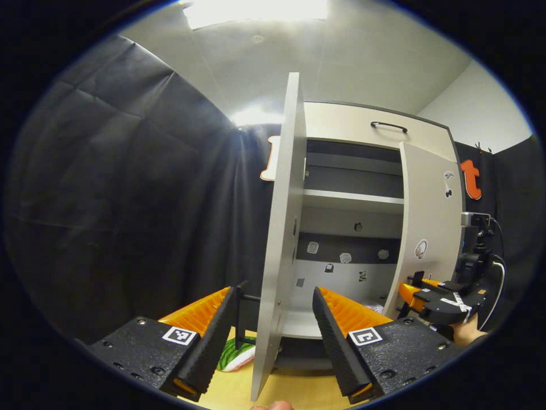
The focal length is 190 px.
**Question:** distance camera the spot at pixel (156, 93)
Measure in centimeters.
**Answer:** Approximately 41.3 cm.

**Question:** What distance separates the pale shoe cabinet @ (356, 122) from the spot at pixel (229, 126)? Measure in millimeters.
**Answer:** That's roughly 728 mm.

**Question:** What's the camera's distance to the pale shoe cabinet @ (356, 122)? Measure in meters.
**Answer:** Looks like 0.413 m.

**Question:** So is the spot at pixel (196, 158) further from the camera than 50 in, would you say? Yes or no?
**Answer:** No

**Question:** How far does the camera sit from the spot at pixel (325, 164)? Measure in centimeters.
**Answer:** Around 70.1 cm.

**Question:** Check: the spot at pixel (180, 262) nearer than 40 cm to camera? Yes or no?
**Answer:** No

